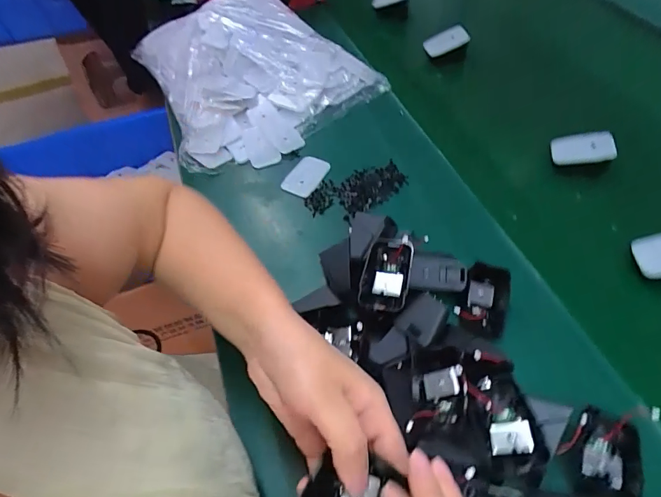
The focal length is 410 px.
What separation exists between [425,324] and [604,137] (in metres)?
0.370

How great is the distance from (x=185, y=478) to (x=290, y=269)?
0.287 metres

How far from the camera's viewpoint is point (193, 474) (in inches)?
8.67

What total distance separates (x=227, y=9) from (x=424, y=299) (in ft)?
1.955

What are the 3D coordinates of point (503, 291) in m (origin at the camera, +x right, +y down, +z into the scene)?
(0.173, 0.043, 0.411)

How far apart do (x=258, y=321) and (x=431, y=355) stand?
0.570 ft

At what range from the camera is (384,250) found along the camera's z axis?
41.8cm

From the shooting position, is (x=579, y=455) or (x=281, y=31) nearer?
(x=579, y=455)

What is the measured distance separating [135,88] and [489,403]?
130.3 cm

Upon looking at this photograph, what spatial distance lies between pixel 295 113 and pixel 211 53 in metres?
0.155

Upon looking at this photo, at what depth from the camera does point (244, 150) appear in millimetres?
608

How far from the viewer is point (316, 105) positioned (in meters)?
0.627

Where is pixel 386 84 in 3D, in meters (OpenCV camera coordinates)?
(0.092, -0.268, 0.669)

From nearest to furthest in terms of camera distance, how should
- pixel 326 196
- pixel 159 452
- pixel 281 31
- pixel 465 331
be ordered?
pixel 159 452 < pixel 465 331 < pixel 326 196 < pixel 281 31

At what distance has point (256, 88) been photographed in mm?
644

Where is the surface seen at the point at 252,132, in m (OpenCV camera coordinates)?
(-0.116, -0.174, 0.621)

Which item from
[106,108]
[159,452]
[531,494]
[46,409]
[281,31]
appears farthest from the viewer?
[106,108]

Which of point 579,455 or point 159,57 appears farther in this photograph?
point 159,57

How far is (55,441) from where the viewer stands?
17.1 centimetres

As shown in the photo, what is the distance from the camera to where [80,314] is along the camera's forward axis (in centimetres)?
21.3

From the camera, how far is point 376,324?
0.401 m

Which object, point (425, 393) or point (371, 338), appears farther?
point (371, 338)

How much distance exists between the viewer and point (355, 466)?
219 mm
